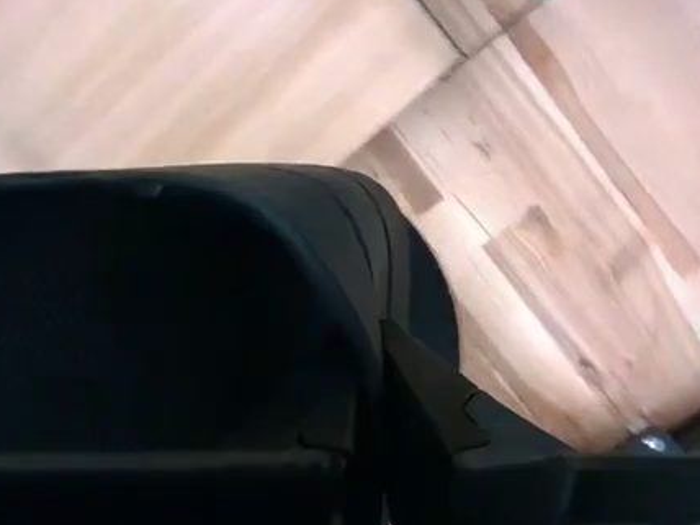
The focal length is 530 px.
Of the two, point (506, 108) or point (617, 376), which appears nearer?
point (506, 108)

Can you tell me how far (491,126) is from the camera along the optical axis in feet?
1.109

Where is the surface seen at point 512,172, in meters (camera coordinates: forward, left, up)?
(0.344, -0.104, 0.058)

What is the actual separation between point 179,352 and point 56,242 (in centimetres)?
4.3

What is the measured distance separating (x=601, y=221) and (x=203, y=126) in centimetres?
25.7

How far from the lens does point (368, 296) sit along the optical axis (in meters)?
0.096

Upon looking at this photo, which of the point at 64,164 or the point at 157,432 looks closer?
the point at 157,432

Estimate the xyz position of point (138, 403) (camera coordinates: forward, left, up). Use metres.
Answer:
(0.145, 0.059, -0.039)

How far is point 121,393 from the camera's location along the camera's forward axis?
0.470 feet

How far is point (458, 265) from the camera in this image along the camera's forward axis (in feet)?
1.168

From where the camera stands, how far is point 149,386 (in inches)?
5.73

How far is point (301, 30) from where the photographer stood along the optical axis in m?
0.287

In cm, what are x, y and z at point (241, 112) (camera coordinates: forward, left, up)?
(29.6, 6.2, 8.5)

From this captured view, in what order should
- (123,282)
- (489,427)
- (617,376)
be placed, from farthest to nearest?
(617,376) → (123,282) → (489,427)

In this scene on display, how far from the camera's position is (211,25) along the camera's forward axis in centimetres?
28.7

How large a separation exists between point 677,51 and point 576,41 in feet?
0.204

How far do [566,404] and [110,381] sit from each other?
0.325m

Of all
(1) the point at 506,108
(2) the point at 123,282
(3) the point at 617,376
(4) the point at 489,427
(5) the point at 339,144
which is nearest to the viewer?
(4) the point at 489,427

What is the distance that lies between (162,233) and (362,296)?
72 mm

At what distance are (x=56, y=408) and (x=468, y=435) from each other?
0.121 metres

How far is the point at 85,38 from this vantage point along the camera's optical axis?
28.9 cm

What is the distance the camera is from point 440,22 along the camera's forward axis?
28.7cm

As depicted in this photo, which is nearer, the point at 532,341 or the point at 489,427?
the point at 489,427
